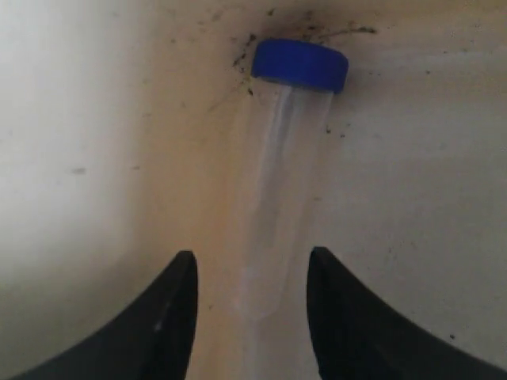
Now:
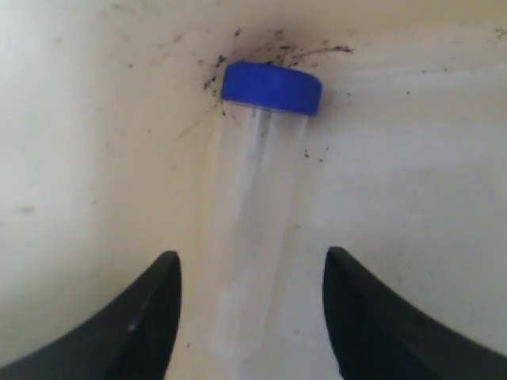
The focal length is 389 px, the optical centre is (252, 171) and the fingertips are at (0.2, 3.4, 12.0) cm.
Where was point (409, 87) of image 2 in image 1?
[429, 67]
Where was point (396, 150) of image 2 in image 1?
[413, 130]
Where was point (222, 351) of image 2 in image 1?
[242, 311]
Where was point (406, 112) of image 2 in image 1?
[424, 93]
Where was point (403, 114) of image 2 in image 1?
[421, 95]
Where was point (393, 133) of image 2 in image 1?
[411, 113]
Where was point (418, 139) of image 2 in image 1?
[435, 119]
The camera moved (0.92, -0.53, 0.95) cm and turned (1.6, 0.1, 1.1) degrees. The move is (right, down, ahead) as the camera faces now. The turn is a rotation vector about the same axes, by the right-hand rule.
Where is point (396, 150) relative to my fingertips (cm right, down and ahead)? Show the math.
Match in image 1: (413, 130)
Lens distortion: small
Corrected for the turn = (413, 130) rotated by (-1.6, -0.1, -1.1) degrees = (411, 138)
Parallax in x = 411 - 396 = 15 px
Pixels from centre = 411 - 252 = 159 px
Depth = (focal length · move right - pixels from centre · move ahead) / parallax = (389 · 0.92 - 159 · 0.95) / 15 = (357.88 - 151.05) / 15 = 206.83 / 15 = 13.8 cm
Right of the camera = (x - centre x) · depth / focal length = (396 - 252) · 13.8 / 389 = 5.1 cm
Down from the camera = (y - centre y) · depth / focal length = (150 - 171) · 13.8 / 389 = -0.7 cm
Offset = (right, down, depth) - fingertips = (5.1, -0.7, 13.8) - (0.2, 3.4, 12.0) = (4.9, -4.1, 1.8) cm
Between the fingers? no
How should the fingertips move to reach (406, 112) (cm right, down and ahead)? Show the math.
Match in image 1: (424, 93)
Lens distortion: small
Corrected for the turn = (424, 93) rotated by (-1.6, -0.1, -1.1) degrees = (421, 101)
Parallax in x = 421 - 406 = 15 px
Pixels from centre = 421 - 252 = 169 px
Depth = (focal length · move right - pixels from centre · move ahead) / parallax = (389 · 0.92 - 169 · 0.95) / 15 = (357.88 - 160.55) / 15 = 197.33 / 15 = 13.2 cm
Right of the camera = (x - centre x) · depth / focal length = (406 - 252) · 13.2 / 389 = 5.2 cm
Down from the camera = (y - centre y) · depth / focal length = (112 - 171) · 13.2 / 389 = -2.0 cm
Offset = (right, down, depth) - fingertips = (5.2, -2.0, 13.2) - (0.2, 3.4, 12.0) = (5.0, -5.4, 1.2) cm
Between the fingers? no
